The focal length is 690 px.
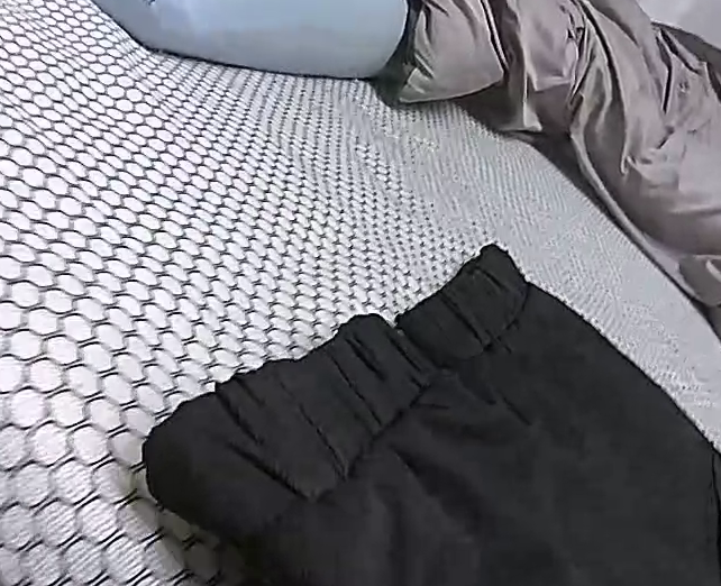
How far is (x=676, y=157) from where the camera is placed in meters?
0.789

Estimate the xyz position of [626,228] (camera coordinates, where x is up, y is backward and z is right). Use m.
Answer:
(0.088, -0.793, 0.317)

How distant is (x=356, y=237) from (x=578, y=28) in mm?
638

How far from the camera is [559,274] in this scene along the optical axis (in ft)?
1.788

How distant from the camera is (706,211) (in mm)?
751

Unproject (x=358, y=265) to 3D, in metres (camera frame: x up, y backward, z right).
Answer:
(0.014, -0.347, -0.001)

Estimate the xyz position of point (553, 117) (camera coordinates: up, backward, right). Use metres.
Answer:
(0.222, -0.807, 0.230)

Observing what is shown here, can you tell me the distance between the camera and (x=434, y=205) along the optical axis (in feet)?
1.605

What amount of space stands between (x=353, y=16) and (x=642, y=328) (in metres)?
0.378

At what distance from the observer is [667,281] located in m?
0.770

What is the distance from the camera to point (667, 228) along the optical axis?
2.526ft

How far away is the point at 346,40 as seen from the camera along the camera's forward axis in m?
0.597

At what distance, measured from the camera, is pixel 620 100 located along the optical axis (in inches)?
31.17

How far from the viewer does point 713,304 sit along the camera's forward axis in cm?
75.0
